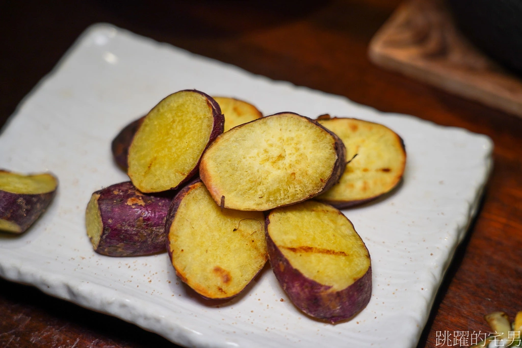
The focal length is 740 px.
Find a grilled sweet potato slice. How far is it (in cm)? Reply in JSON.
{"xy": [272, 162], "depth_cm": 31.6}
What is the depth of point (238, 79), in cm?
42.9
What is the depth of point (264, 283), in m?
0.329
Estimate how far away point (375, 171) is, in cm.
35.4
